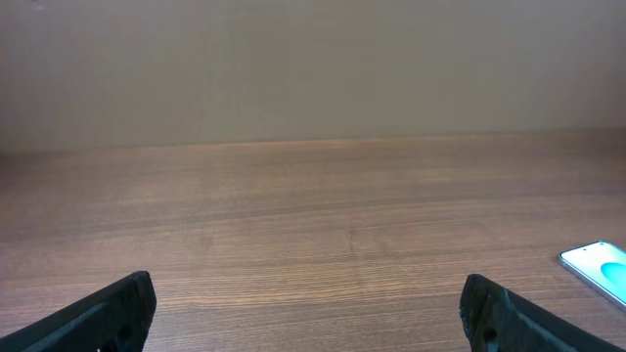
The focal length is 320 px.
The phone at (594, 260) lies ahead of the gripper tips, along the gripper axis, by 18.6cm.
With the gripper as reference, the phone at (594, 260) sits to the right.
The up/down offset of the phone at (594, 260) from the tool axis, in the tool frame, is 15.0cm down.
